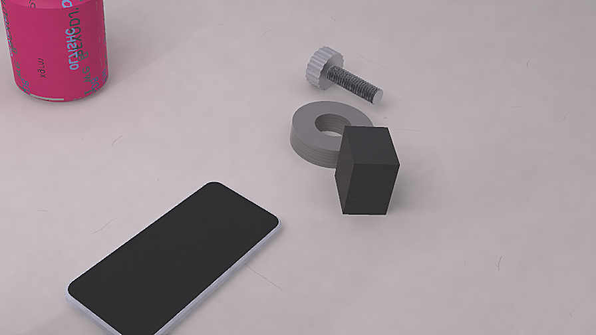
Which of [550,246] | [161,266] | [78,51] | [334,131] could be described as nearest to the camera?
[161,266]

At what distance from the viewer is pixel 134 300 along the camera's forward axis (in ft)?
1.393

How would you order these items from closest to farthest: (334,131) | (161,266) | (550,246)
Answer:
1. (161,266)
2. (550,246)
3. (334,131)

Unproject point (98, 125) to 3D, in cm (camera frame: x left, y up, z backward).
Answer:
(16.7, 3.6, -56.8)

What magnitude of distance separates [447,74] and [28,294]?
0.459 metres

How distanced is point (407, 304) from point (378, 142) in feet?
0.404

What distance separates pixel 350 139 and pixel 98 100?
0.235m

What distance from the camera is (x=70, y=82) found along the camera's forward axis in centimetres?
57.0

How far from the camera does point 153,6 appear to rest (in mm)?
735

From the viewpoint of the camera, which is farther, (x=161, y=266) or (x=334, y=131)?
(x=334, y=131)

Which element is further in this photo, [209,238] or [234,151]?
[234,151]

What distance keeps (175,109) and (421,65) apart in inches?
10.54

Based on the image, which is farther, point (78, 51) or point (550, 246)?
point (78, 51)

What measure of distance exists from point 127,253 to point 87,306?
48mm

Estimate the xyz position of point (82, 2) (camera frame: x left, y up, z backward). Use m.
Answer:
(0.171, 0.130, -0.535)

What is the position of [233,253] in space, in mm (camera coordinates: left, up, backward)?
(45, -59, -465)

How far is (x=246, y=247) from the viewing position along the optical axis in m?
0.470

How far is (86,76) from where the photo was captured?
1.890ft

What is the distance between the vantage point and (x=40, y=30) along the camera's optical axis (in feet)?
1.750

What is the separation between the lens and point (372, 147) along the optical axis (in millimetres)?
504

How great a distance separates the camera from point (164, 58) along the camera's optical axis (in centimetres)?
65.9

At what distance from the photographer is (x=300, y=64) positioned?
0.680m
